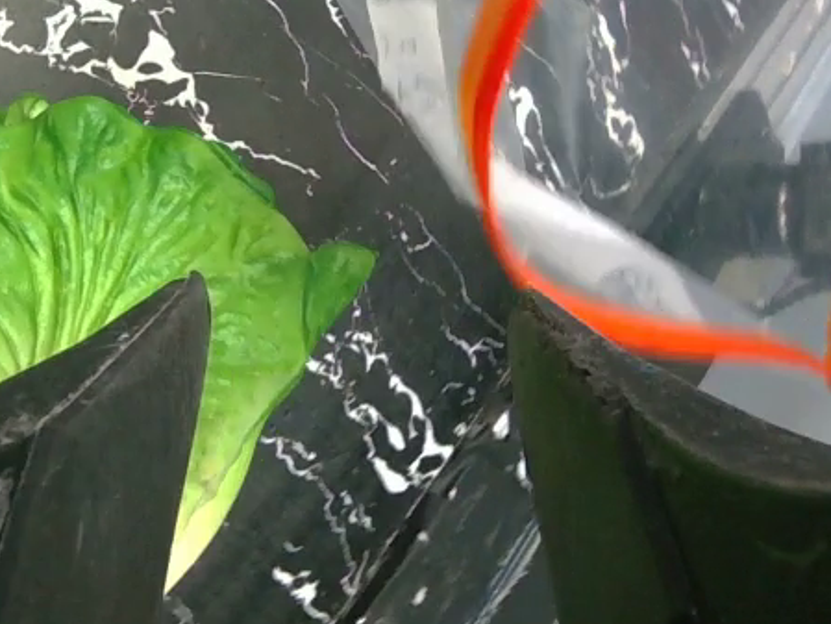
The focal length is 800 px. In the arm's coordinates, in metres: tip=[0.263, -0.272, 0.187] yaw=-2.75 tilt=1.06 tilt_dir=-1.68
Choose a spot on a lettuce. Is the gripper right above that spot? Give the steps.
Lettuce: at (76, 206)
Spot straight below the gripper: (135, 264)
Gap right in the image ≈ -0.013 m
Gap up in the image ≈ 0.016 m
Image right, in the arm's axes = (cos(yaw), sin(yaw)) = (cos(-2.75), sin(-2.75)) = (-0.924, -0.382)
Image up, in the arm's axes = (-sin(yaw), cos(yaw)) = (0.382, -0.924)
Move = gap right × image right + gap up × image up = -0.013 × (-0.924, -0.382) + 0.016 × (0.382, -0.924) = (0.018, -0.010) m
New position = tip + move = (0.263, -0.272) + (0.018, -0.010) = (0.281, -0.282) m
Length of the move = √(0.018² + (-0.010)²) = 0.021 m
Lined up (within 0.02 m)? 0.021 ≥ 0.02, so no
